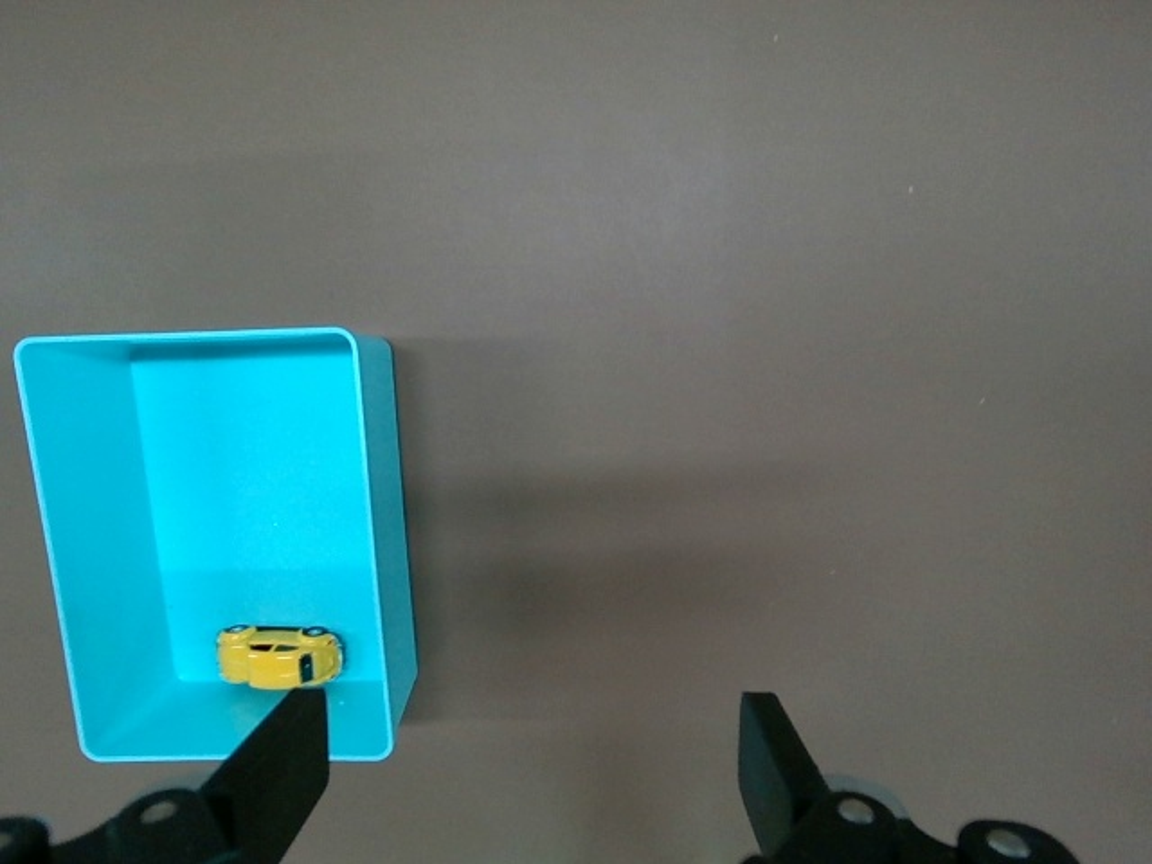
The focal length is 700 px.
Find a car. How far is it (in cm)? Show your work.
Location: (279, 657)
Edge pixels: (218, 658), (342, 658)
Size in pixels = 342 - 218 = 124 px
True size ≈ 10.2 cm
Depth = focal length × true size / size in pixels = 700 × 10.2 / 124 = 57.6 cm
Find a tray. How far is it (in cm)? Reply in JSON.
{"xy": [236, 468], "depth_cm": 58.7}
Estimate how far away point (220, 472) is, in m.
0.59
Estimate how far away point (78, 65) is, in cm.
53.8
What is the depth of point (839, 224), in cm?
53.5
